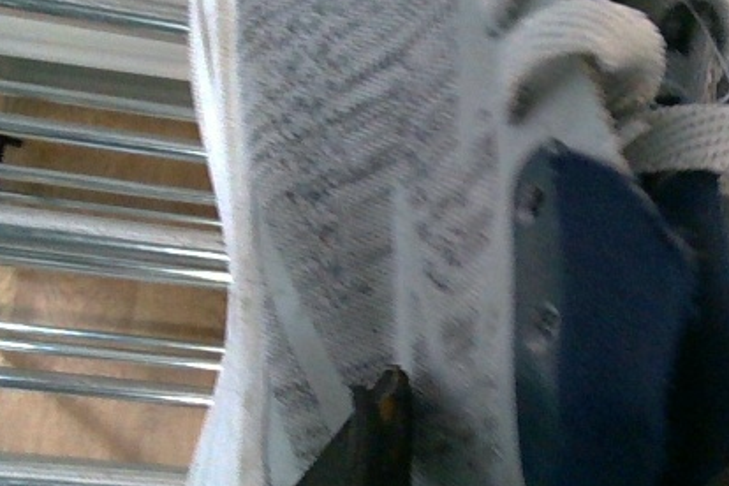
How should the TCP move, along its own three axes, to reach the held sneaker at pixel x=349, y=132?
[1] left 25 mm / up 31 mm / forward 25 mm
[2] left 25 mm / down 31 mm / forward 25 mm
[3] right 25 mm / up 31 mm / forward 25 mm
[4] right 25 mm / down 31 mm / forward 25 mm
[1]
